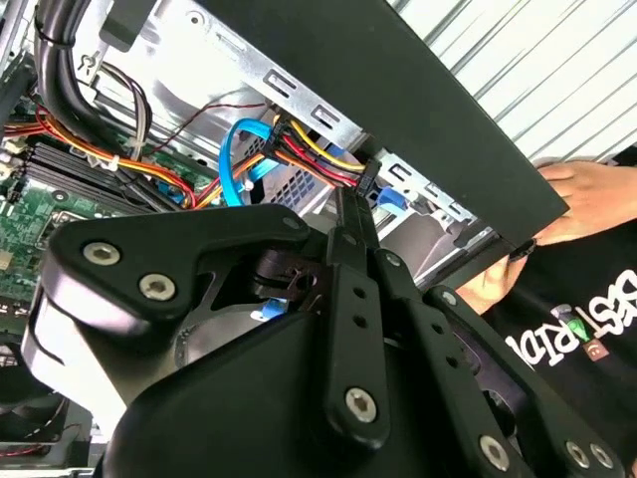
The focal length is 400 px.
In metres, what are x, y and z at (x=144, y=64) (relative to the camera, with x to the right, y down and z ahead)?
(-0.124, -0.124, 0.280)

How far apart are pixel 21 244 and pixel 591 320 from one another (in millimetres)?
707

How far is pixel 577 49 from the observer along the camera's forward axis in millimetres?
338

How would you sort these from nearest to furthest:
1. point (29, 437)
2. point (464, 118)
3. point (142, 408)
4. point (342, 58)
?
point (142, 408)
point (342, 58)
point (464, 118)
point (29, 437)

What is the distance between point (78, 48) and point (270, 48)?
0.15 m

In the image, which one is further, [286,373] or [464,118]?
[464,118]

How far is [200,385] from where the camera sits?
6.2 centimetres

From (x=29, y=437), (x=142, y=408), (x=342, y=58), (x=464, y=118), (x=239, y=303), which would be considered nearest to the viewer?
(x=142, y=408)

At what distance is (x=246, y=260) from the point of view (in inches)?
4.35

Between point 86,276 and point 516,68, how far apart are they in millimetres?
381

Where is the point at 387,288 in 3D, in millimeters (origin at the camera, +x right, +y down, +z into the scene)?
(20, 15, 112)

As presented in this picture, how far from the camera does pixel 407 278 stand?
0.12 metres

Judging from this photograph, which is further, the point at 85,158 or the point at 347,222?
the point at 85,158

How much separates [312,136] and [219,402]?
132 mm

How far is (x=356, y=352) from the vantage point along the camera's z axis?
0.07m

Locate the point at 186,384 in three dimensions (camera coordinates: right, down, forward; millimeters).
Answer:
(-20, 23, 61)

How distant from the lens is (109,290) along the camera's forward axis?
65 mm

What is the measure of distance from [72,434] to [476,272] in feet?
1.25

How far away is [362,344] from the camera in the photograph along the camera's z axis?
0.254 feet

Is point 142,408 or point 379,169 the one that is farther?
point 379,169

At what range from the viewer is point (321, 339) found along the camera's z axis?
7.9 cm

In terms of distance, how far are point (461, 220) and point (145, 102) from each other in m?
0.20

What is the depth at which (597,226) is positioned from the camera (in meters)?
0.44
